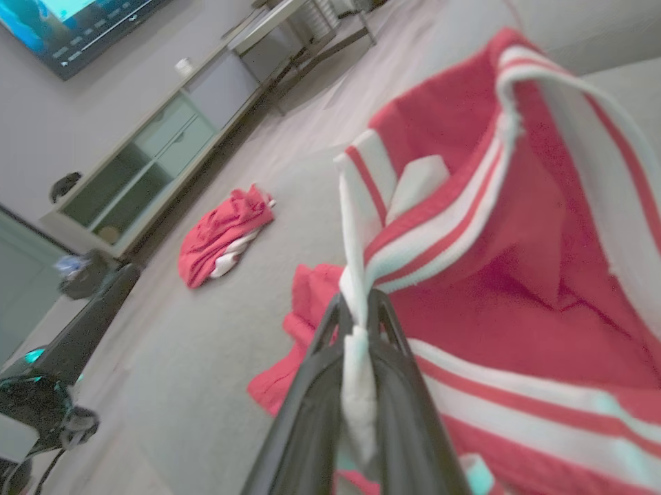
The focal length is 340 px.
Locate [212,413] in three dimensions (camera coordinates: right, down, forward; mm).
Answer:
(-110, 155, 311)

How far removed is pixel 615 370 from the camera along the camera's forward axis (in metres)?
0.117

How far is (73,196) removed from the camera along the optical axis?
183.7cm

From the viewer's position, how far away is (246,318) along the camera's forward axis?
0.359 m

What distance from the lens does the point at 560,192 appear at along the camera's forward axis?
113 mm

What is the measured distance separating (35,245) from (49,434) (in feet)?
7.806

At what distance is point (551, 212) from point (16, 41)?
106.45 inches

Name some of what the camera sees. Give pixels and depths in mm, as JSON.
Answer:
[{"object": "low cabinet", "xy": [142, 152], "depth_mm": 2011}]

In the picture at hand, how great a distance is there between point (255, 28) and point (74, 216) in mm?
1423

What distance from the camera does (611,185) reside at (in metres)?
0.102

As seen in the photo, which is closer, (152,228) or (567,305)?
(567,305)

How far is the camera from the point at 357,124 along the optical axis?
5.005ft

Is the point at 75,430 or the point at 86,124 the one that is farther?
the point at 86,124

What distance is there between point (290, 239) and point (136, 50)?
8.426 feet

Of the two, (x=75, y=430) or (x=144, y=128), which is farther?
(x=144, y=128)

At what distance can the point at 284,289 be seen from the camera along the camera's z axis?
13.62 inches

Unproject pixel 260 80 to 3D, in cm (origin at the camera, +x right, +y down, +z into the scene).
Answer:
(-49.0, -117.8, 253.1)

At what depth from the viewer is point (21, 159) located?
6.222ft
